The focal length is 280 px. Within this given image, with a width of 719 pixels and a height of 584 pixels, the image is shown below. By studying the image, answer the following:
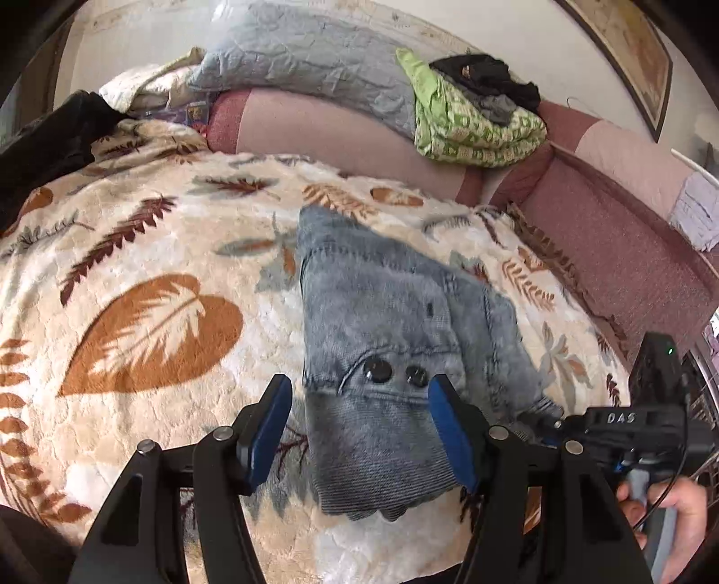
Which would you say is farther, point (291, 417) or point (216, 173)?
point (216, 173)

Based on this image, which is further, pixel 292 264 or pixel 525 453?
pixel 292 264

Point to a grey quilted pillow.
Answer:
(314,68)

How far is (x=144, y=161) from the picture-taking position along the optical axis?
0.34 metres

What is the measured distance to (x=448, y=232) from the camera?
0.48 m

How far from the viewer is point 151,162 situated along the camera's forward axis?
0.34m

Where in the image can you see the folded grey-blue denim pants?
(395, 341)

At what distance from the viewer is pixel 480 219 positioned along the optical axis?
660 millimetres

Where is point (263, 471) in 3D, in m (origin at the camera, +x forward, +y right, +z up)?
(0.070, -0.029, -0.050)

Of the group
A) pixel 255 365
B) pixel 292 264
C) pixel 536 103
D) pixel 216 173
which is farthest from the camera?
pixel 536 103

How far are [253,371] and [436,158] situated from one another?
0.67 m

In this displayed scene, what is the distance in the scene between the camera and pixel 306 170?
1.670 ft

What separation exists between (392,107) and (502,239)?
428mm

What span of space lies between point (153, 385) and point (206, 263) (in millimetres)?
137

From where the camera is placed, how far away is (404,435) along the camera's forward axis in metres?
0.13

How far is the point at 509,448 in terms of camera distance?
66 millimetres

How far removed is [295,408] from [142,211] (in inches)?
12.48

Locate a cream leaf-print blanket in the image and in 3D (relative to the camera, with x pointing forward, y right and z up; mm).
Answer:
(147,278), at (192, -188, 27)

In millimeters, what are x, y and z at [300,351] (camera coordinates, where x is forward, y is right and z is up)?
(198, -42, -31)

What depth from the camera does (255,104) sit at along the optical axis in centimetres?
49.4
